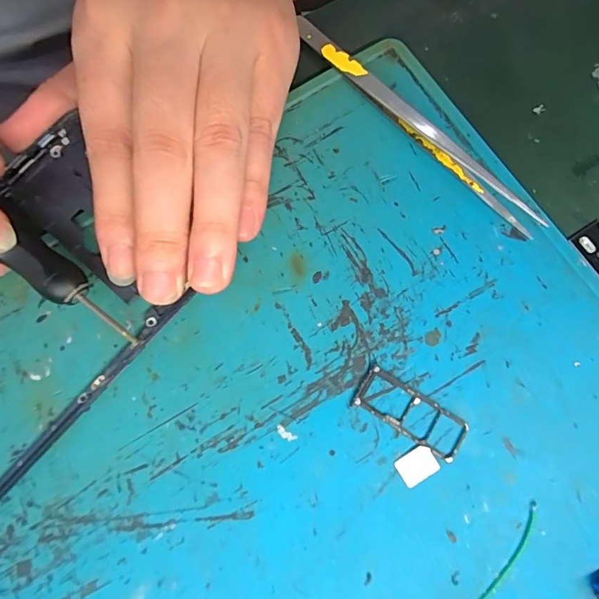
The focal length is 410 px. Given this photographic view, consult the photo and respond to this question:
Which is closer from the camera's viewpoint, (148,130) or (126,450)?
(148,130)

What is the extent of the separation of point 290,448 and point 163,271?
7.6cm

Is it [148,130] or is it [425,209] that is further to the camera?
[425,209]

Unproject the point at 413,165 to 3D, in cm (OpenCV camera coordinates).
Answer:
(4.6, -5.4, 15.9)

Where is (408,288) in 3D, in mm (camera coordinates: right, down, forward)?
(41, -5, 152)

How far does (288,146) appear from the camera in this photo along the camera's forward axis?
16.5 cm

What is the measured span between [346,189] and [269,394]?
83 millimetres

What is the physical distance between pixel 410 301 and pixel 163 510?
4.36 inches

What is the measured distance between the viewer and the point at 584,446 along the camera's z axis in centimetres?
13.8

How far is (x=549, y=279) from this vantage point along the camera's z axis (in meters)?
0.147

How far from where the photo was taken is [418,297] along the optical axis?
0.151 meters

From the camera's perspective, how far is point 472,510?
140 mm

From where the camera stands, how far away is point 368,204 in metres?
0.159

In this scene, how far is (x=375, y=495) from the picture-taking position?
0.471ft

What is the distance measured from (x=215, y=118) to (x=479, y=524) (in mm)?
159

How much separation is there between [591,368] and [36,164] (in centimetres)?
21.9

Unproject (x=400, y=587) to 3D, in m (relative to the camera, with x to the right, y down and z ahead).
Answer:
(0.033, 0.090, 0.139)

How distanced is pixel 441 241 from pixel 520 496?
0.295 ft

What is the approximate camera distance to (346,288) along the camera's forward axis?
0.507 feet

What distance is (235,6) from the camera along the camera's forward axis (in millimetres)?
135
